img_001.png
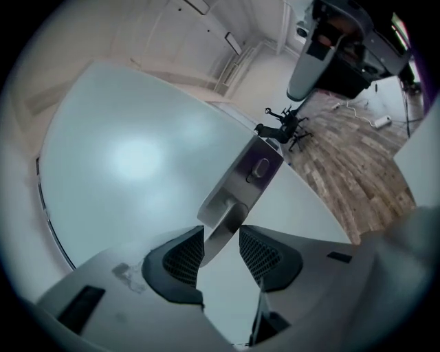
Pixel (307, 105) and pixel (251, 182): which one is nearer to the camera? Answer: pixel (251, 182)
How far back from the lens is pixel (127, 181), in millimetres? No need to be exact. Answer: 178 millimetres
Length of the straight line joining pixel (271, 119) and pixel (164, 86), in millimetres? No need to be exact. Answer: 4196 millimetres
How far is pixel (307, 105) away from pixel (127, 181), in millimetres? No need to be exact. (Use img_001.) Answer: 4932 millimetres
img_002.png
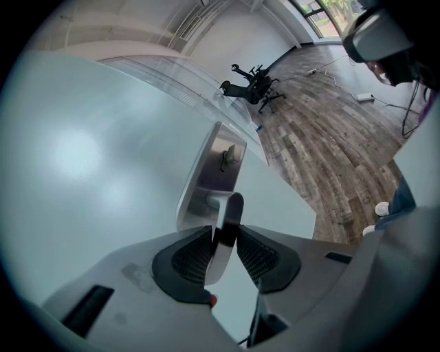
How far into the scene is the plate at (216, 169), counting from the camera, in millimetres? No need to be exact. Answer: 145 millimetres
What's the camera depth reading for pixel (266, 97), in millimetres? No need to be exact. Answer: 1780 millimetres
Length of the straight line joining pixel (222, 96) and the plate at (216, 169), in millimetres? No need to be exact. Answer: 2364 millimetres
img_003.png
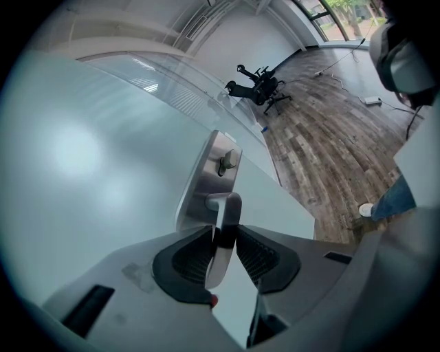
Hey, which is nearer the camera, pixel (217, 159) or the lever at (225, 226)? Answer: the lever at (225, 226)
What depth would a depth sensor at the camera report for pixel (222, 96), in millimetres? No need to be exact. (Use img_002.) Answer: 1839 millimetres
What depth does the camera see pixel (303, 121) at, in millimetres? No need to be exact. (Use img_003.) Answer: 1171 millimetres
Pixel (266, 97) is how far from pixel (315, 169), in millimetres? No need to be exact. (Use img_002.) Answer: 1840 millimetres
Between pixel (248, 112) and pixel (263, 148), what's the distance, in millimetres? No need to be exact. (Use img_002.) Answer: 1607 millimetres
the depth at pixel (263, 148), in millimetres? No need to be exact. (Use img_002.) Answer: 1563 millimetres
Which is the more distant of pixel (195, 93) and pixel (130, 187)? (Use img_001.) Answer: pixel (195, 93)
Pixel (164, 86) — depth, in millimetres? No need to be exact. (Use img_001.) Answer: 193 millimetres
